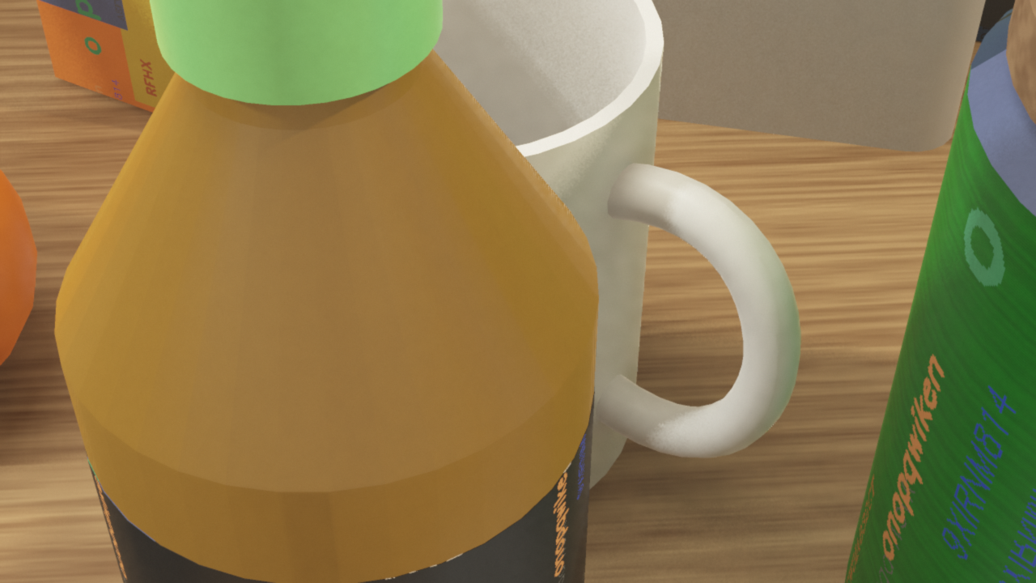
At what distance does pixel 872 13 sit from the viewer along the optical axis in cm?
36.9

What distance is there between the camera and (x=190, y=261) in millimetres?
158

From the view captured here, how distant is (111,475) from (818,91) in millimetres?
257

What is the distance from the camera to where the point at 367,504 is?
16.3 cm

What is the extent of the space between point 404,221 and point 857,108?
0.254 meters

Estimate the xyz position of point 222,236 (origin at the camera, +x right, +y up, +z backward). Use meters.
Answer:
(-0.031, 0.006, -0.156)

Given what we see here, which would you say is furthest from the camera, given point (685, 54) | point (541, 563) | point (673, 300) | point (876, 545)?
point (685, 54)

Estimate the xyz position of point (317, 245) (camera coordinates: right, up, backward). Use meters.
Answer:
(-0.021, 0.005, -0.155)

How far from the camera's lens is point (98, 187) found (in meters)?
0.382

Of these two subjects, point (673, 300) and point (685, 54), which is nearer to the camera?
point (673, 300)

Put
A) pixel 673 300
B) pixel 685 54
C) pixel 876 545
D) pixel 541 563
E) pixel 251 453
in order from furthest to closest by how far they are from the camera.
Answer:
pixel 685 54 → pixel 673 300 → pixel 876 545 → pixel 541 563 → pixel 251 453

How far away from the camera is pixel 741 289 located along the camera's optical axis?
25.1 cm

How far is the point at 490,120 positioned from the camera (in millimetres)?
175

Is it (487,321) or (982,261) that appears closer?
(487,321)

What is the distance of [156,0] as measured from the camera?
14.8 cm

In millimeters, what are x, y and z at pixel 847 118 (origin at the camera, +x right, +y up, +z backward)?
(86, 45, -391)

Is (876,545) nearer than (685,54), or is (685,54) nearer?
(876,545)

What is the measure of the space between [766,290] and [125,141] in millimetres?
209

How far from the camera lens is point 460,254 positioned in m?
0.162

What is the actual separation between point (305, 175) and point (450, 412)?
0.099 feet

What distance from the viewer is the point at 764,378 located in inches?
10.26

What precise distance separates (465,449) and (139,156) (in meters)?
0.048

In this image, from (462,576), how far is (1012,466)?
0.265 ft
